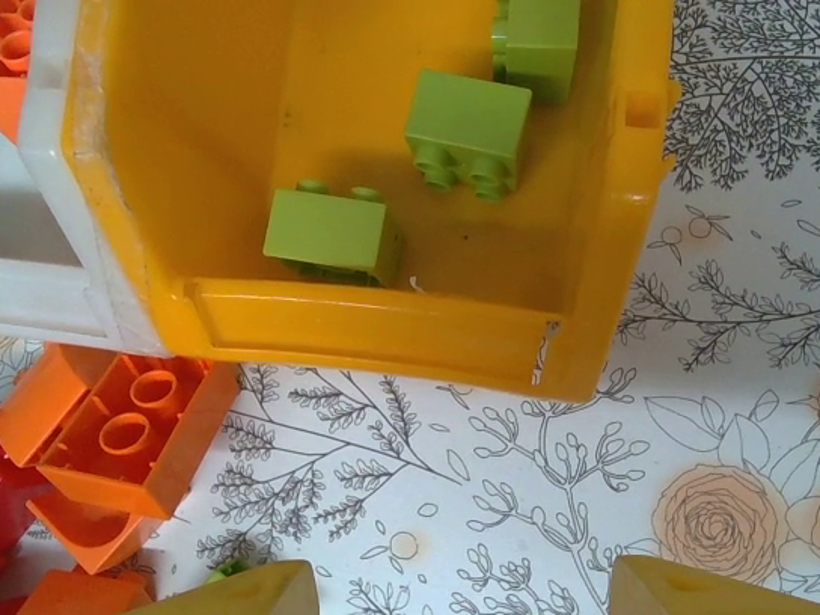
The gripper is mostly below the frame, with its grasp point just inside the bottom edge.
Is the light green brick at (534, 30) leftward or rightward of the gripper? right
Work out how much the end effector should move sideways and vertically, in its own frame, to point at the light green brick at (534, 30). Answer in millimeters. 21 right; 86 up
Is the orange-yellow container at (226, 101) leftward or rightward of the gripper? left
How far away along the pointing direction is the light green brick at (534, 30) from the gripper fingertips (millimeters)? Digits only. 111
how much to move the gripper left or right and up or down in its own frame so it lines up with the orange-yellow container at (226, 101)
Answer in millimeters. 65 left; 68 up
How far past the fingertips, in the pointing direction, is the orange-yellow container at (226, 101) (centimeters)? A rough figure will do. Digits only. 11
